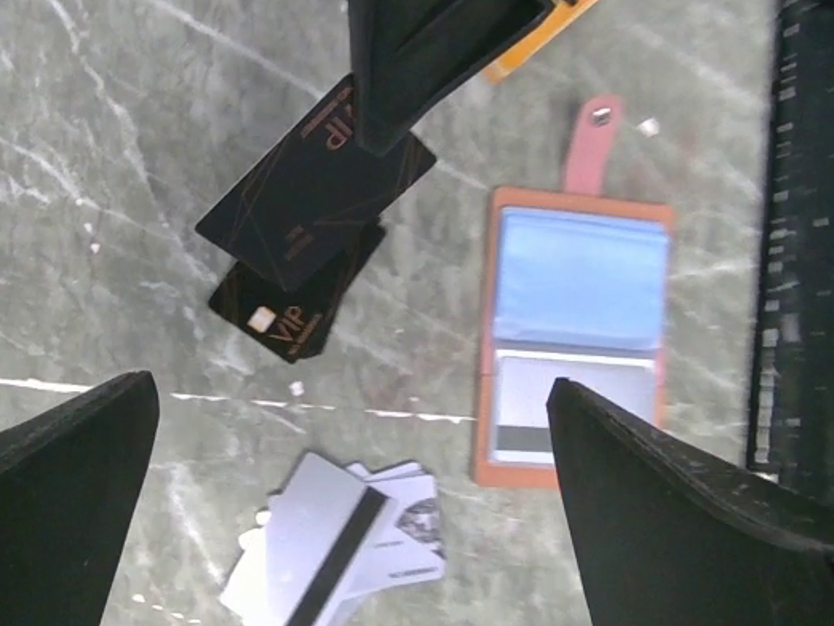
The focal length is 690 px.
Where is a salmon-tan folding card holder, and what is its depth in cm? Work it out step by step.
Location: (575, 269)
Endpoints: (485, 287), (664, 298)
Span in the image = √((664 − 485)² + (298 − 287)²) = 179 px
Physical span ≈ 10.0 cm
Depth = focal length × physical span ÷ span in the image = 690 × 10.0 ÷ 179 = 38.5 cm
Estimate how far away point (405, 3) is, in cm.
22.1
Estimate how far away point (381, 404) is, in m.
0.36
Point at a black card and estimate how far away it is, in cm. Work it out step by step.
Location: (321, 187)
Endpoints: (272, 149), (357, 235)
Span in the image = √((357 − 272)² + (235 − 149)²) = 121 px
Physical span ≈ 4.9 cm
Depth = focal length × physical span ÷ span in the image = 690 × 4.9 ÷ 121 = 27.9 cm
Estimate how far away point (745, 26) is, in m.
0.40
